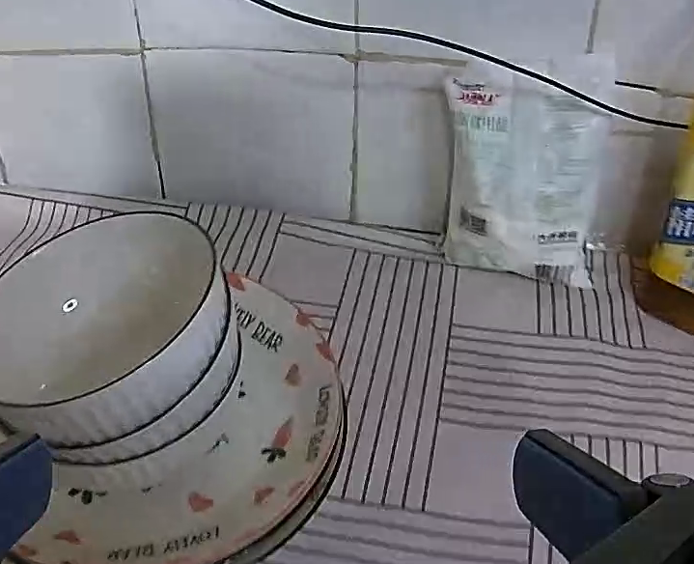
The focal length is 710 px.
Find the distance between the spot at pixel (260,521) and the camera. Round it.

I'd say 31 cm.

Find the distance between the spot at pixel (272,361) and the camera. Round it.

I'd say 39 cm.

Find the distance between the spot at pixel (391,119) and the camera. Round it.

I'd say 48 cm.

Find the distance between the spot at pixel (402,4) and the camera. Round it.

I'd say 43 cm.

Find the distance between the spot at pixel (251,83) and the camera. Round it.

I'd say 48 cm.

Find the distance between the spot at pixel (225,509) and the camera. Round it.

I'd say 32 cm.

